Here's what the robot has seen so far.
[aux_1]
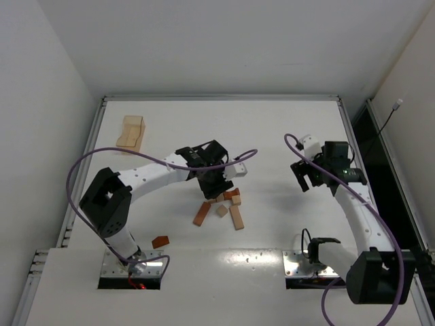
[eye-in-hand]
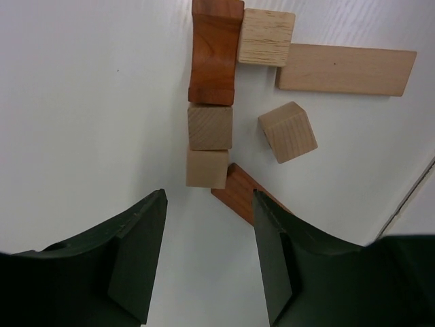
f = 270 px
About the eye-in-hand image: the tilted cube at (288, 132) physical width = 3.0 centimeters
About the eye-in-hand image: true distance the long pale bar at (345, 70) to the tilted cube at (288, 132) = 5.7 centimeters
